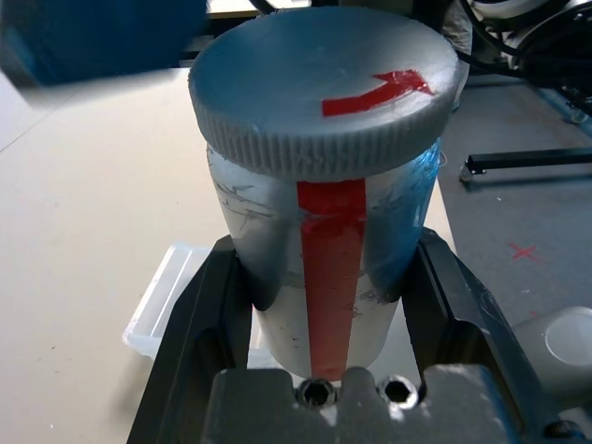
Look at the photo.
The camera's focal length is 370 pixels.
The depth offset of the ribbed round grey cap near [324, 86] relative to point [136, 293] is -23.9 centimetres.
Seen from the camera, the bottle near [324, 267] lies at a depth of 8.1 centimetres.
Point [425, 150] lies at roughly 6.9 centimetres from the camera.
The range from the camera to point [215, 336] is 7.9 centimetres.
